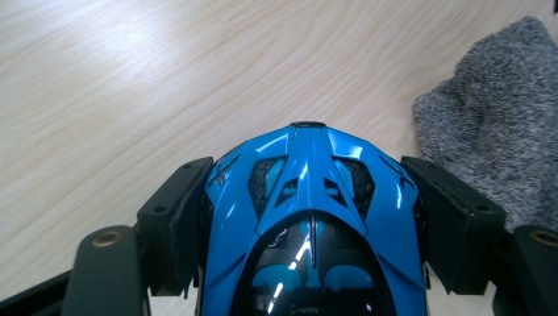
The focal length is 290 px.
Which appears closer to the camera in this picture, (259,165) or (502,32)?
(259,165)

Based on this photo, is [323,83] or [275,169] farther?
[323,83]

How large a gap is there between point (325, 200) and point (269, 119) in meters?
0.144

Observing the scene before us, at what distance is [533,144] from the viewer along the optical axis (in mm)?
159

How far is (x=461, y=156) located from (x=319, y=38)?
153 millimetres

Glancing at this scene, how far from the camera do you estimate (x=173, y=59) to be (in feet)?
0.760

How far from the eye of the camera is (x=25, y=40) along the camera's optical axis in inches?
9.04

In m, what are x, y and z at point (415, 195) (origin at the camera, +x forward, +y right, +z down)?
(0.076, 0.037, 0.010)

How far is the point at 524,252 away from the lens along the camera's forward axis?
0.186ft

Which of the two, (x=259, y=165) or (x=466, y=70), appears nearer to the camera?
(x=259, y=165)

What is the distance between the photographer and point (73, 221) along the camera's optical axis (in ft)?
0.539

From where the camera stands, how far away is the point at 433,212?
75mm

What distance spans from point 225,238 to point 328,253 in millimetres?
25

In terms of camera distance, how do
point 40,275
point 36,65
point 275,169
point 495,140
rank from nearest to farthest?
1. point 275,169
2. point 40,275
3. point 495,140
4. point 36,65

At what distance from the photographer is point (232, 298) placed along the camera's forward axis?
6.7cm

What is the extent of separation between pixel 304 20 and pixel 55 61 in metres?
0.212

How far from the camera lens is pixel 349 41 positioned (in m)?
0.259

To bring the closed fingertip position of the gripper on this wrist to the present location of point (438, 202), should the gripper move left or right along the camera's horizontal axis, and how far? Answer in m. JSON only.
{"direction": "right", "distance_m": 0.031}

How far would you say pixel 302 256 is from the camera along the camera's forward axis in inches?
2.66

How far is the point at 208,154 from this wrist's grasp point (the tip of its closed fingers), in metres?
0.098

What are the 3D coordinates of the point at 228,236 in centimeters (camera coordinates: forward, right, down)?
(7.1, -1.2, 2.0)

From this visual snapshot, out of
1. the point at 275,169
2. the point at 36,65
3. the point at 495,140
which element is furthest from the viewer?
the point at 36,65

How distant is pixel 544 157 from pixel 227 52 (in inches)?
8.94

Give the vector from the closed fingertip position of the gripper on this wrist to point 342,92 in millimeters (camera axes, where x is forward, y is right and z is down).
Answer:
(116, 41, -59)

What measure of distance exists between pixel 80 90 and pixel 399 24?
286 millimetres

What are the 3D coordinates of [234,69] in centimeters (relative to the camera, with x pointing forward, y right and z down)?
(23.2, -3.5, -7.2)

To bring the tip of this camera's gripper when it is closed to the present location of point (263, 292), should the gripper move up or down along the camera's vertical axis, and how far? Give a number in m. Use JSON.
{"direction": "down", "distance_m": 0.025}
